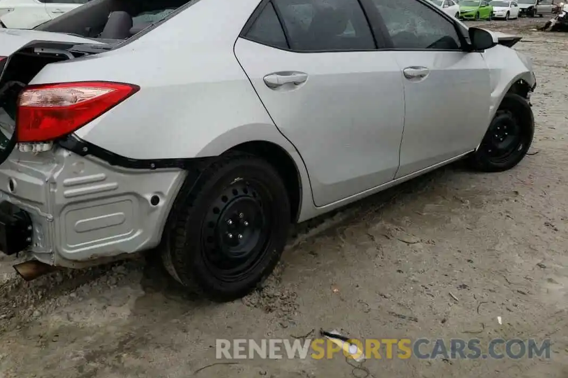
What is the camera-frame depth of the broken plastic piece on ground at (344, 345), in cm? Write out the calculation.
Edges: (323, 330), (360, 361)
True size across the line of sight ≈ 21.9 cm
Apparent size = √((360 − 323)² + (361 − 330)²) = 48 px
Focal length ≈ 510 px
Distance from the camera = focal length × true size / apparent size = 510 × 21.9 / 48 = 232.7 cm
